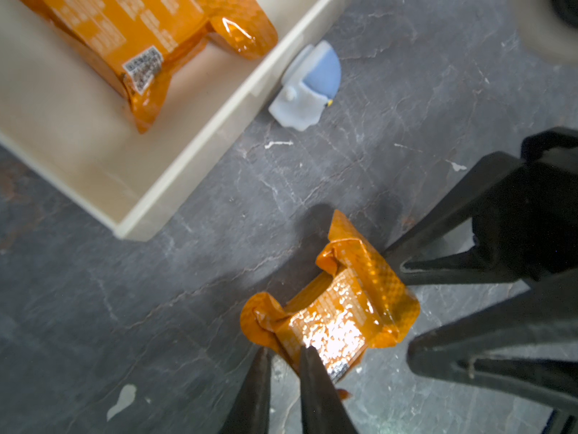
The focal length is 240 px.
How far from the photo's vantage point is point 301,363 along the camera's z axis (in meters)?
0.085

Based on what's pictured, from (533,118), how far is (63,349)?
0.350 metres

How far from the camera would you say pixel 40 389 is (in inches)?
3.05

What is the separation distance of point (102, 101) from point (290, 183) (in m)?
0.084

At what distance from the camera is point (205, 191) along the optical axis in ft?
0.344

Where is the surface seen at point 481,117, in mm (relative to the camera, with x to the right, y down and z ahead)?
(148, -72, 191)

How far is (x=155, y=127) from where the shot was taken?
10.0 centimetres

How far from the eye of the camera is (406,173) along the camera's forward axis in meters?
0.153

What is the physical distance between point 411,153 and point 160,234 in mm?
149

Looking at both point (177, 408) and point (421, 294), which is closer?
point (177, 408)

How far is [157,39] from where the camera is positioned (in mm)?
85

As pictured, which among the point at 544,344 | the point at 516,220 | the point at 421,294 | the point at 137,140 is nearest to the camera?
the point at 544,344

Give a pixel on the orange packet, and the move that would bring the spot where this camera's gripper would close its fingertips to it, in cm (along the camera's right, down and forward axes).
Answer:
[330,335], offset (1.8, -0.6, 0.4)

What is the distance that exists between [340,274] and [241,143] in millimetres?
71

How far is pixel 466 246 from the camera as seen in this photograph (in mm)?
167

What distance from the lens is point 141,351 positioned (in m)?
0.090

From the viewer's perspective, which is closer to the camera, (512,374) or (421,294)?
(512,374)

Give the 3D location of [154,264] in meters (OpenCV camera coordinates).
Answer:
(-0.053, 0.018, 0.094)
